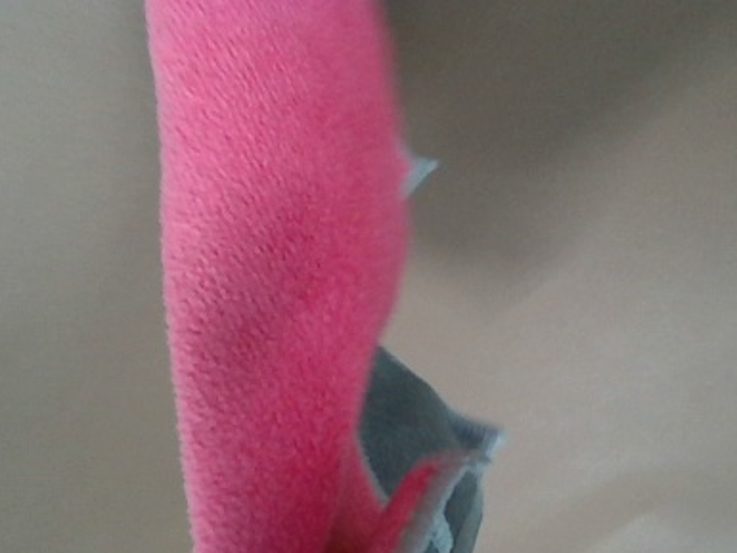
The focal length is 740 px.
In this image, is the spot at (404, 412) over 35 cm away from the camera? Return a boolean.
false
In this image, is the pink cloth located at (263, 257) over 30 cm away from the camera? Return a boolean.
false
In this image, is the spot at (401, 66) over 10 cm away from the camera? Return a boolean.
true
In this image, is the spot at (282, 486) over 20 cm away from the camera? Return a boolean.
false
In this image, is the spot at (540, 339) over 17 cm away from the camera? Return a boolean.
true
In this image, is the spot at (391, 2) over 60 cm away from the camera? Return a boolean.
false
